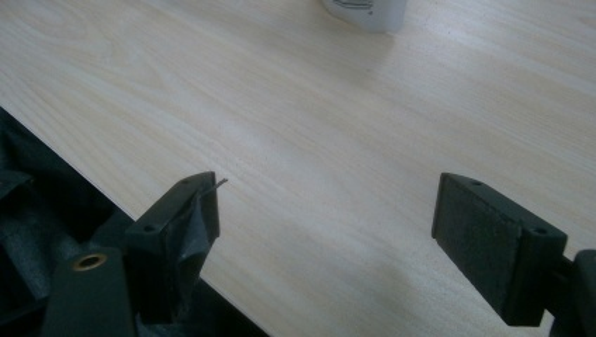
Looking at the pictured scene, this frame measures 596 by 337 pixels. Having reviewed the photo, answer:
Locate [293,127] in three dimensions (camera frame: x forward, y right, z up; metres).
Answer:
(0.160, -0.002, 0.022)

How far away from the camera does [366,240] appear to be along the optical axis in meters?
0.130

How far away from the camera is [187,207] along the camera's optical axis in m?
0.074

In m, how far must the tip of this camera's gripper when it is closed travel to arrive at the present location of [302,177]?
0.034

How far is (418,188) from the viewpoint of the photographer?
0.462 ft

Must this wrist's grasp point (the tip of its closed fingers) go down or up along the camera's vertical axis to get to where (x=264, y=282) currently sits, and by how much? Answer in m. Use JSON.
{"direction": "down", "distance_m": 0.040}

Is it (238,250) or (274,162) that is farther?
(274,162)

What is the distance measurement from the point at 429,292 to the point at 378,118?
0.283 feet

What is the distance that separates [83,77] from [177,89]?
0.199ft

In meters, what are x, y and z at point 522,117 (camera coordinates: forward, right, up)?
(0.158, 0.117, 0.027)

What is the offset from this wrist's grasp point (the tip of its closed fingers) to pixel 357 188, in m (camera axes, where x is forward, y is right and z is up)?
(0.030, 0.019, -0.003)

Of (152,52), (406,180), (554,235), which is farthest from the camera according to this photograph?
(152,52)

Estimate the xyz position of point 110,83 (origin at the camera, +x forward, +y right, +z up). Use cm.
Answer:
(17.9, -11.1, 5.0)

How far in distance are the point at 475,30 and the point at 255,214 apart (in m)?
0.178

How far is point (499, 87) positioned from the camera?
0.552ft

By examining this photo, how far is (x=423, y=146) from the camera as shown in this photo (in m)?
0.152

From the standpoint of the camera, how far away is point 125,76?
0.182m

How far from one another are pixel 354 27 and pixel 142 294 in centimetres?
18.9

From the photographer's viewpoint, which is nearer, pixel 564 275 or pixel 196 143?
pixel 564 275

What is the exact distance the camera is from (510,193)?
5.42 inches

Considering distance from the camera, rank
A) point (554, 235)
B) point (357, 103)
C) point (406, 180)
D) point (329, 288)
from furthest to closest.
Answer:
1. point (357, 103)
2. point (406, 180)
3. point (329, 288)
4. point (554, 235)

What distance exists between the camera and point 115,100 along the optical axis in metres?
0.173

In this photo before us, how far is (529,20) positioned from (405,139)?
129 millimetres

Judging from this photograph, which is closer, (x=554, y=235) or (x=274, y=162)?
(x=554, y=235)

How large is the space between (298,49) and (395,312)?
15.1 centimetres

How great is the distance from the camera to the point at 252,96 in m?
0.171

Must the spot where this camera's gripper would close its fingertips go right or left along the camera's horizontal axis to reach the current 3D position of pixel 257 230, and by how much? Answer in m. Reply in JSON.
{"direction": "left", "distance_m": 0.026}
